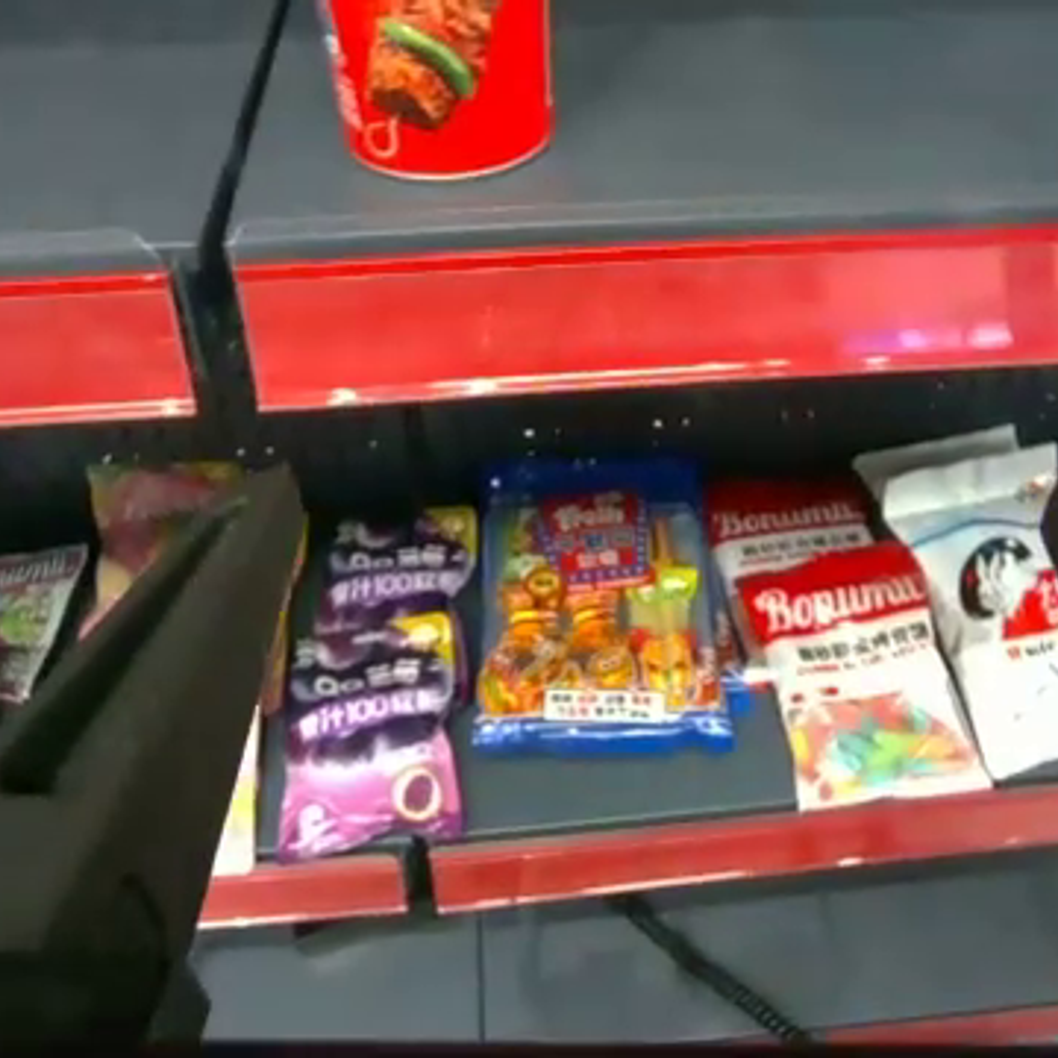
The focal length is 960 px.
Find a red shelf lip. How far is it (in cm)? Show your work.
Position in the image: (639, 312)
Edges: (891, 232), (898, 367)
Size in pixels = sqrt((898 - 891)**2 + (367 - 232)**2) = 135 px
Physical size ~ 4.6 cm
Distance = focal length * physical size / size in pixels = 960 * 4.6 / 135 = 32.7 cm
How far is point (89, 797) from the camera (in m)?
0.076
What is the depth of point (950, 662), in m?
0.647
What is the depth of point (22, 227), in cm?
30.0
